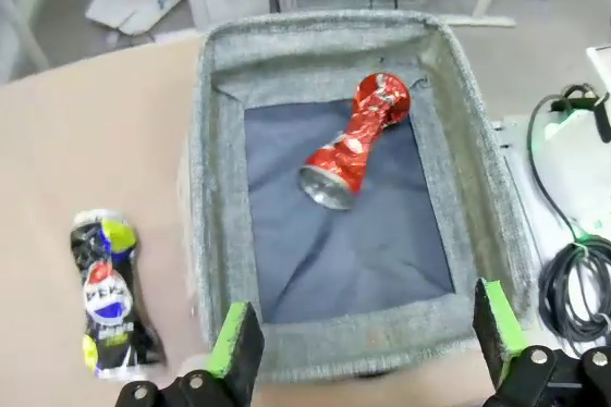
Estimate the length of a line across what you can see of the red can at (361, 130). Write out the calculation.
True size ≈ 13.6 cm
Endpoints: (317, 202), (395, 77)
Size in pixels = √((395 − 317)² + (202 − 77)²) = 147 px
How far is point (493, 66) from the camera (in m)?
1.586
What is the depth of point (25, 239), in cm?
29.1
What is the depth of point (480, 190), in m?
0.317
